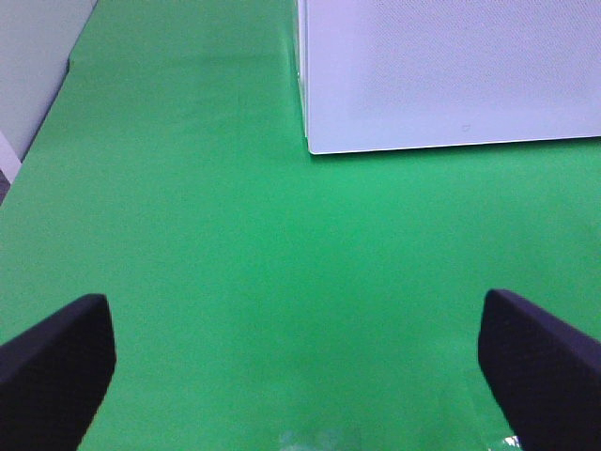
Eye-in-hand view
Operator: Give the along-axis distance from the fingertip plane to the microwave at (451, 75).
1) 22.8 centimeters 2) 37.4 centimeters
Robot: 2
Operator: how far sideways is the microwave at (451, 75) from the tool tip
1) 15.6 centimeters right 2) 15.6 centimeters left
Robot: 1
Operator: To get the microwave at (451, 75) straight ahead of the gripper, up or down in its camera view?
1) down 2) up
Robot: 2
